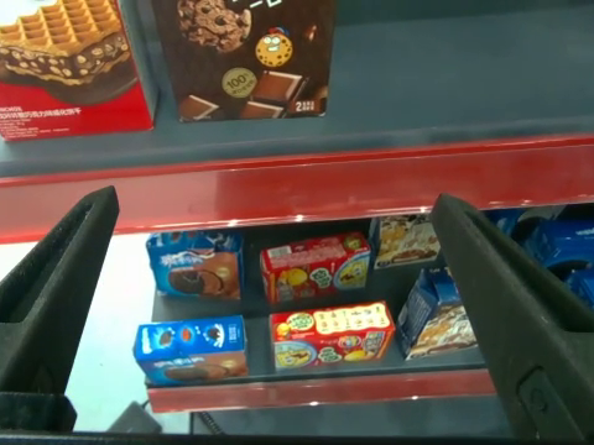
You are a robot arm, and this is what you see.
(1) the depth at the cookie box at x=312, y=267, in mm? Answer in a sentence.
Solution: The cookie box at x=312, y=267 appears at a camera distance of 534 millimetres.
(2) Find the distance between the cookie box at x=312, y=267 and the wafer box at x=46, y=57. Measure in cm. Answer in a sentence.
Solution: The cookie box at x=312, y=267 and the wafer box at x=46, y=57 are 40.7 centimetres apart.
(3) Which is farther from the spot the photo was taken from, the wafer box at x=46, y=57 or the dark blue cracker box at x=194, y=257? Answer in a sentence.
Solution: Given the wafer box at x=46, y=57 and the dark blue cracker box at x=194, y=257, the farther one from the lens is the dark blue cracker box.
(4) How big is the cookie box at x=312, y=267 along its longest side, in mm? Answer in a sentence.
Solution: The physical length of the cookie box at x=312, y=267 comes to roughly 144 millimetres.
